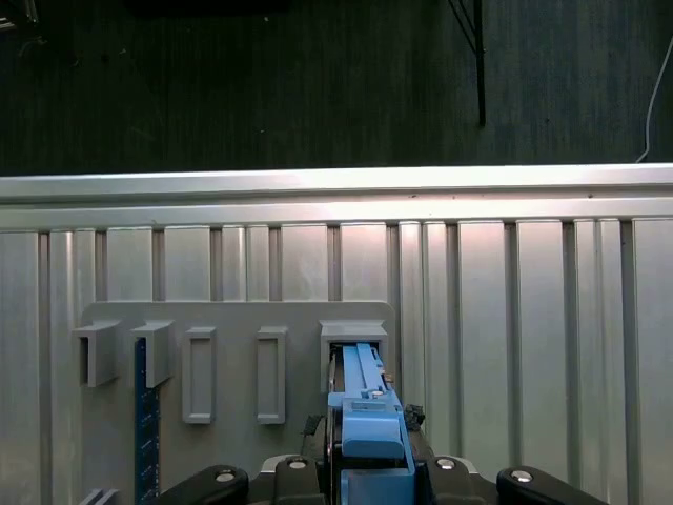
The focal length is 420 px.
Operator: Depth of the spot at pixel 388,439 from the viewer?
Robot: 0.119 meters
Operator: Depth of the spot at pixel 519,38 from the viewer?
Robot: 1.100 meters
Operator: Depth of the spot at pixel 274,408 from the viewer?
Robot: 0.263 meters
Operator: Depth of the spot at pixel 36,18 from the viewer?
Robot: 1.010 meters
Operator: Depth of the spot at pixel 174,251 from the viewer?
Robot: 0.279 meters
